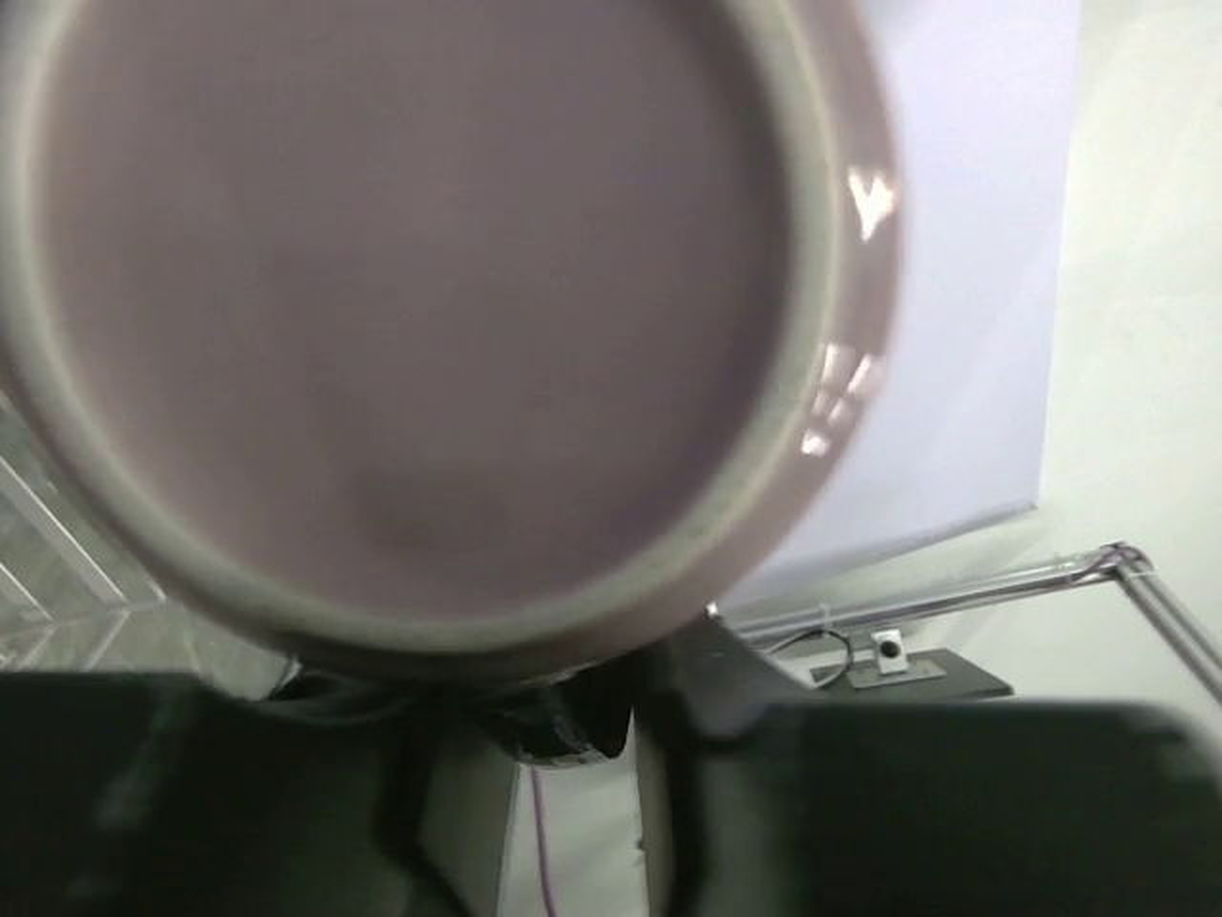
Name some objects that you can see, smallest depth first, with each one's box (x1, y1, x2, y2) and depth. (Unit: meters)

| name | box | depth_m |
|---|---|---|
| white board | [722, 0, 1079, 609] | 0.670 |
| metal pipe frame | [735, 543, 1222, 703] | 0.908 |
| small white camera | [871, 629, 909, 676] | 0.972 |

